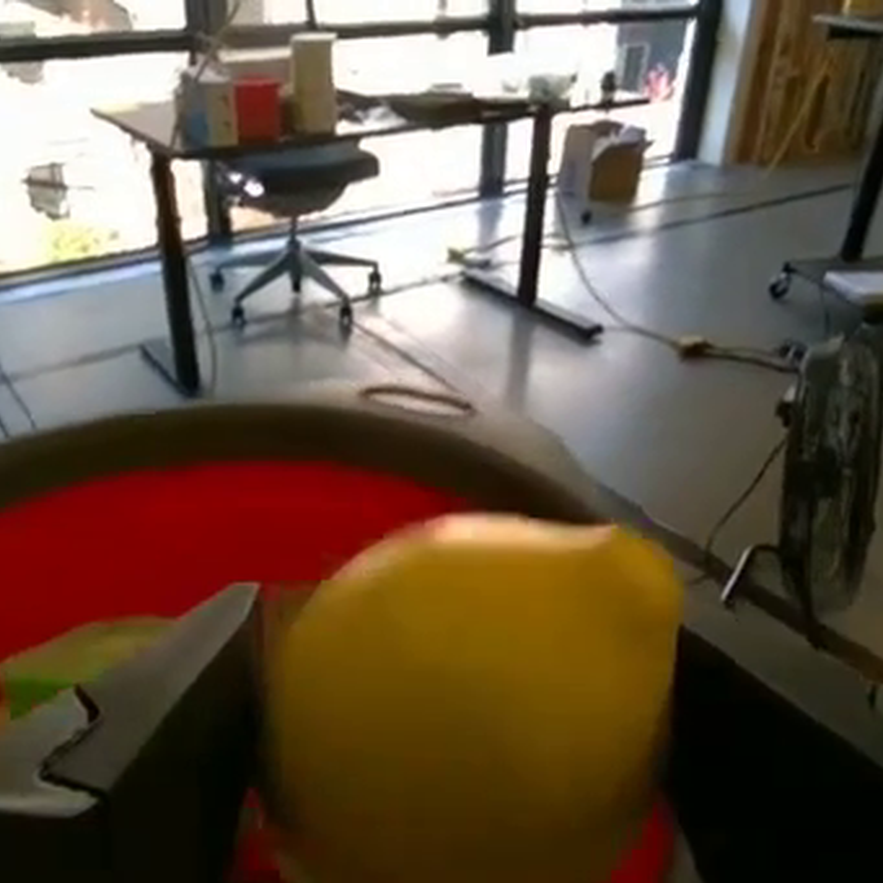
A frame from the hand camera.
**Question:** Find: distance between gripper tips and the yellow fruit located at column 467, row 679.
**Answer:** About 1.3 in straight-line.

